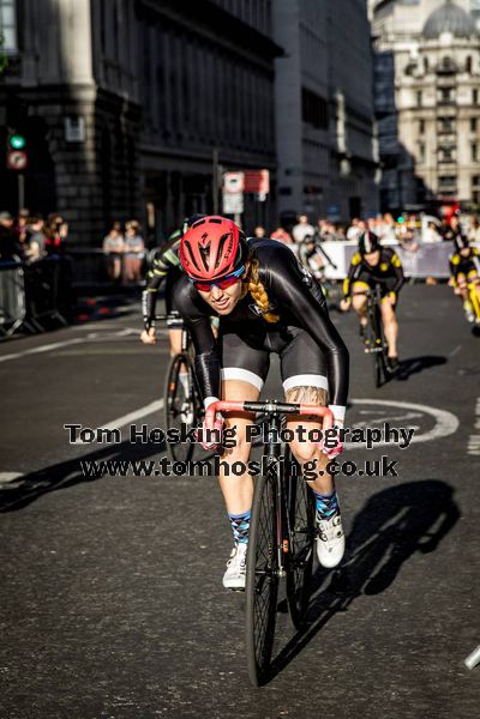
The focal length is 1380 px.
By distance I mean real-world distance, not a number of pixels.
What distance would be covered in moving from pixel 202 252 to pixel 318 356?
3.11ft

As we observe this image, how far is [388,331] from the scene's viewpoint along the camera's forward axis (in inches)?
578

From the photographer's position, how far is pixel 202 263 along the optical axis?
4887mm

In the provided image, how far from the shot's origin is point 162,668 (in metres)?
5.09

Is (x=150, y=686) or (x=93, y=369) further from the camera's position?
(x=93, y=369)

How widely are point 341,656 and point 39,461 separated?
487 cm

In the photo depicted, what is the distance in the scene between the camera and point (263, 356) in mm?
5789

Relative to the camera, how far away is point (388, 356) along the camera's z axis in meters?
14.6

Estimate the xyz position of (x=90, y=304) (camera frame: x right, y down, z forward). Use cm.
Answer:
(-329, -120, 3036)

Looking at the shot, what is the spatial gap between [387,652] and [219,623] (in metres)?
0.77

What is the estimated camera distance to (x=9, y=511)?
7996 mm

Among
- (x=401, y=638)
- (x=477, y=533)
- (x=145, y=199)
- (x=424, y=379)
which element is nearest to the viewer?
(x=401, y=638)

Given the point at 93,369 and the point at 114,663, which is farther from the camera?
the point at 93,369

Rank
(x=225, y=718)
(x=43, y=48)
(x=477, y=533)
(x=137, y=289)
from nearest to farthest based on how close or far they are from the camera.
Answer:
(x=225, y=718) < (x=477, y=533) < (x=137, y=289) < (x=43, y=48)

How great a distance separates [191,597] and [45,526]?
1.76 metres

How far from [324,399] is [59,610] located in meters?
1.45

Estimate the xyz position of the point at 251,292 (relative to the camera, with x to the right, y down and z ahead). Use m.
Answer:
(0.04, -0.25, 5.23)

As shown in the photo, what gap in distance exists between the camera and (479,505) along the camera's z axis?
7.91 metres

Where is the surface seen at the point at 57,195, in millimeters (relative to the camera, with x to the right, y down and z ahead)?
(-5644, -5052, 42531)

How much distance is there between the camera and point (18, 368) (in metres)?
16.5

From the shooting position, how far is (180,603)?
19.5 ft

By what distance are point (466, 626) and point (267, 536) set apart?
103 cm

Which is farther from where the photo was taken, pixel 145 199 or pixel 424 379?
pixel 145 199
